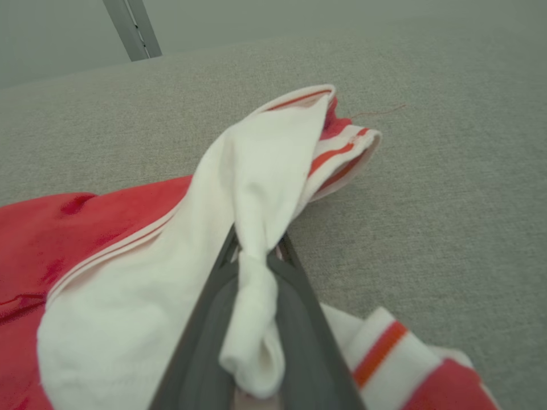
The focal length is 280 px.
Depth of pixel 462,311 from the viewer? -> 12.4 cm
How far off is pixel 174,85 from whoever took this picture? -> 25.0 cm
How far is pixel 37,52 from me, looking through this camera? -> 54.8 cm
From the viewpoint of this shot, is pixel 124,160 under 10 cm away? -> nope
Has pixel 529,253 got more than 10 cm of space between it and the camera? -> yep
